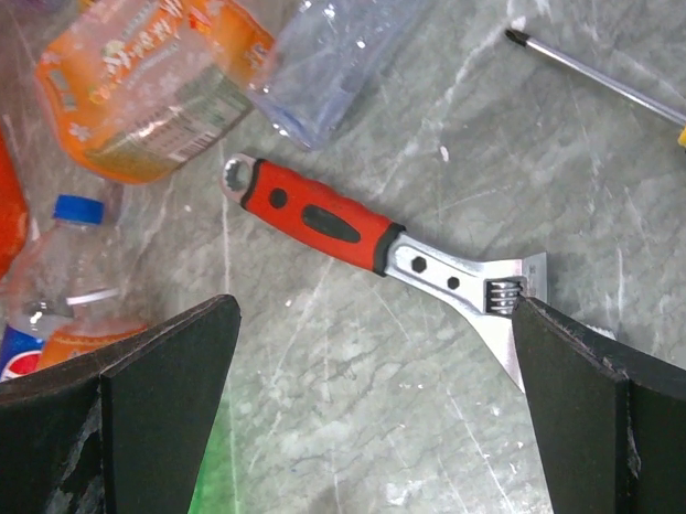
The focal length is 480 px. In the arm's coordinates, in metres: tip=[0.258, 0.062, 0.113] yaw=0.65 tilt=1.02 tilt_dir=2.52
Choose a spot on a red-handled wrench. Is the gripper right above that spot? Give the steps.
Red-handled wrench: at (318, 216)
Spot straight below the gripper: (469, 300)
Gap right in the image ≈ -0.084 m
Gap up in the image ≈ 0.045 m
Image right, in the arm's axes = (cos(yaw), sin(yaw)) = (cos(0.65), sin(0.65)) = (0.796, 0.605)
Image up, in the arm's axes = (-sin(yaw), cos(yaw)) = (-0.605, 0.796)
Move = gap right * image right + gap up * image up = -0.084 * (0.796, 0.605) + 0.045 * (-0.605, 0.796) = (-0.094, -0.015) m
Target = tip + move = (0.258, 0.062) + (-0.094, -0.015) = (0.164, 0.047) m
Distance to move = sqrt((-0.094)^2 + (-0.015)^2) = 0.095 m
Lined up (within 0.02 m)? 0.095 >= 0.02, so no
